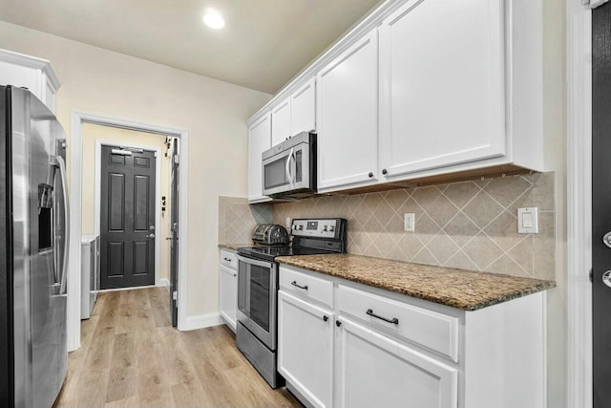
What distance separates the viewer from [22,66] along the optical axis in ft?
6.88

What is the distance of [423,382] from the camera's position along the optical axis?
1.07 metres

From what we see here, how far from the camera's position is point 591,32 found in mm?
1184

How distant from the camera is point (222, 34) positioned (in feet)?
8.25

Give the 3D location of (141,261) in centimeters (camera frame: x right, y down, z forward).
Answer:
(-259, 91, 486)

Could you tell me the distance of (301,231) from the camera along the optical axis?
9.17 feet

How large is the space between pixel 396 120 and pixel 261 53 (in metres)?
1.77

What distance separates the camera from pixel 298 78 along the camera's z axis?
240 cm

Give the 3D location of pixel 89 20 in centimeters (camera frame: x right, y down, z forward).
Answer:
(-166, -141, 236)

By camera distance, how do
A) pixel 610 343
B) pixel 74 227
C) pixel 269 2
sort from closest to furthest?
pixel 610 343
pixel 269 2
pixel 74 227

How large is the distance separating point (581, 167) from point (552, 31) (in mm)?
592

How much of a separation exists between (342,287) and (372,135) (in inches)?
33.5

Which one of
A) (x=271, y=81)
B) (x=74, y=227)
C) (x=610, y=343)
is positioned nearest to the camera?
(x=610, y=343)

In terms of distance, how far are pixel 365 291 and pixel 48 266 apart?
5.43 feet

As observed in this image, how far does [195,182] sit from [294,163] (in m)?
1.34

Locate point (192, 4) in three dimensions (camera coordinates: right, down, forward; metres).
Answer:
(-0.79, -1.40, 2.15)

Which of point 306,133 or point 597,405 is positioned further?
point 306,133

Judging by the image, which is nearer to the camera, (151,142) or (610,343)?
(610,343)

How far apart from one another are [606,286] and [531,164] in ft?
1.66

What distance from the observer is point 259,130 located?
3.19 meters

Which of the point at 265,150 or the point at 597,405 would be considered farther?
the point at 265,150

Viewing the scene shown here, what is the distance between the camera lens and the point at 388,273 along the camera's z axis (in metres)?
1.44

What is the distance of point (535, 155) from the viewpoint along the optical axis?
1.25 meters
